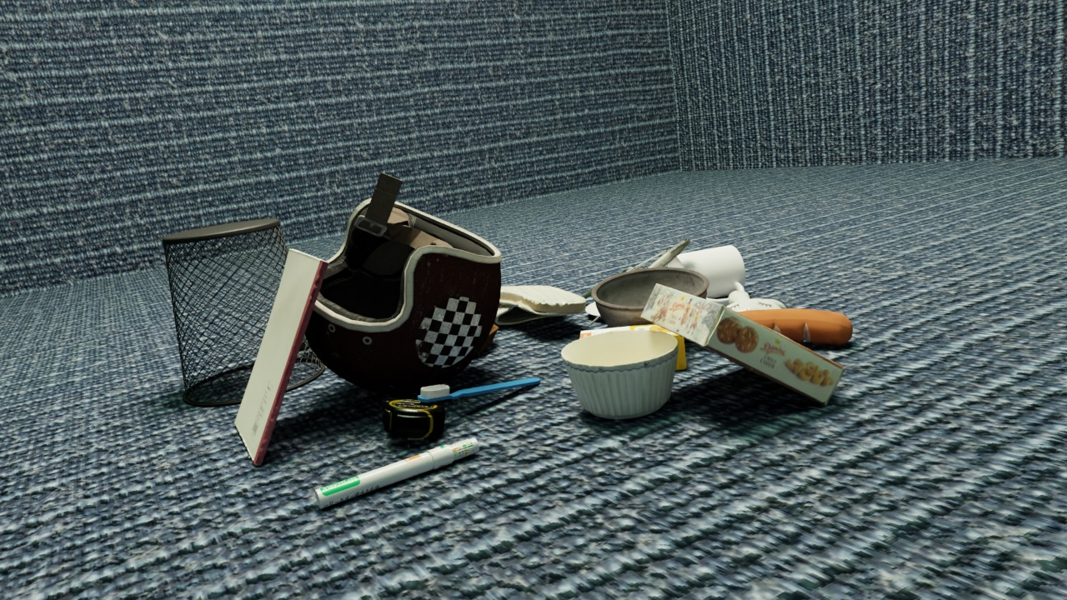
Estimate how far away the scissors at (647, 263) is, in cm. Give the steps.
Opposite edges: (587, 315), (686, 238)
Actual span parallel to the image plane ≈ 17.9 cm
Span in the image = √((686 − 587)² + (315 − 238)²) = 125 px
Focal length ≈ 760 px
Distance from the camera = focal length × actual span ÷ span in the image = 760 × 17.9 ÷ 125 = 108.8 cm
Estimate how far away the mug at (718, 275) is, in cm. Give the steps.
Opposite edges: (667, 265), (744, 265)
Actual span parallel to the image plane ≈ 11.3 cm
Span in the image = 744 − 667 = 77 px
Distance from the camera = focal length × actual span ÷ span in the image = 760 × 11.3 ÷ 77 = 111.5 cm
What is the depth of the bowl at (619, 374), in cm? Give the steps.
Opposite edges: (560, 355), (677, 355)
Actual span parallel to the image plane ≈ 11.5 cm
Span in the image = 677 − 560 = 117 px
Distance from the camera = focal length × actual span ÷ span in the image = 760 × 11.5 ÷ 117 = 74.7 cm
